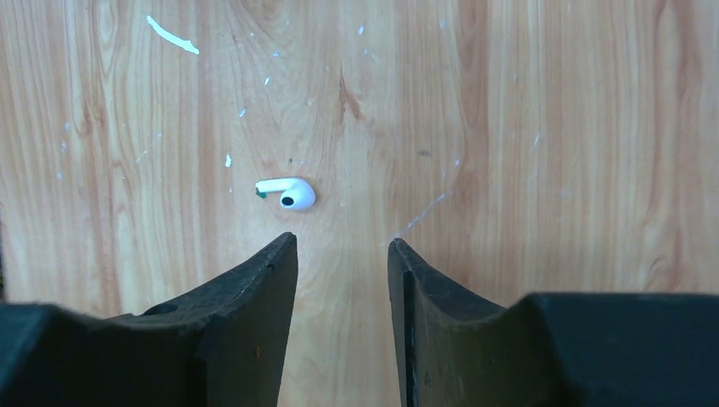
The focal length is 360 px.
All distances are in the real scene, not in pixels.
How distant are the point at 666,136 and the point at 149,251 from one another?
0.274 meters

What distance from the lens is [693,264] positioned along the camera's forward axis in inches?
7.11

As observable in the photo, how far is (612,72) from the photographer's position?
17.6 cm

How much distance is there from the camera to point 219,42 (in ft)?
0.619

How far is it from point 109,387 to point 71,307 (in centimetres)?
21.7

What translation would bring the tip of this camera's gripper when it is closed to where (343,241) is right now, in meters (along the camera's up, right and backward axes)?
(-0.003, 0.000, -0.043)

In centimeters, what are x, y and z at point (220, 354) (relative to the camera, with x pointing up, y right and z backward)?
(-2.8, -2.5, -6.6)

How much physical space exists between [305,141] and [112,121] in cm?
10.7

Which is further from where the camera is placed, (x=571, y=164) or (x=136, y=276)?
(x=136, y=276)

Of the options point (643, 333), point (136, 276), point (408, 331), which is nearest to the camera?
point (643, 333)

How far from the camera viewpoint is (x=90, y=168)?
0.654 ft

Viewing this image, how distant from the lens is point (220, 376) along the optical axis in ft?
0.217

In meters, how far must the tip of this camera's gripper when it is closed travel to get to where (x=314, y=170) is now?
0.056

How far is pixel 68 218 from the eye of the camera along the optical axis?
0.203m

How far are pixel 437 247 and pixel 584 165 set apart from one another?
8.4 centimetres

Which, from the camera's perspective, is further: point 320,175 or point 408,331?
point 320,175

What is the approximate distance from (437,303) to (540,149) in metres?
0.136

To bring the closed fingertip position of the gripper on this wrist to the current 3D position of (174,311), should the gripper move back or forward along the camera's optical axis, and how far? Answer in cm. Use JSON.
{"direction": "back", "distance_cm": 7.1}

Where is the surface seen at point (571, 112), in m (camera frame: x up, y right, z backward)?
(0.044, 0.107, -0.179)

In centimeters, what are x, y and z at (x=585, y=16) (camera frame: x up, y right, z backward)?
(9.0, 11.1, -17.5)

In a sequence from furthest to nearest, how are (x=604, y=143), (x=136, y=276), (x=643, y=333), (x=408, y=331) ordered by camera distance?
(x=136, y=276), (x=604, y=143), (x=408, y=331), (x=643, y=333)

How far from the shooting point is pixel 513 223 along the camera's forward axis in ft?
0.608

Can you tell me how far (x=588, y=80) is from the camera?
17.7 cm

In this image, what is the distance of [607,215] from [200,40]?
22.7cm

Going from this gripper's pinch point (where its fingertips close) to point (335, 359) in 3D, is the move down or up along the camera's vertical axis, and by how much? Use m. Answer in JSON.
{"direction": "down", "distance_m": 0.069}

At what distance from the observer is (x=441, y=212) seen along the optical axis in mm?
188

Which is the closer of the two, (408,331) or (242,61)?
(408,331)
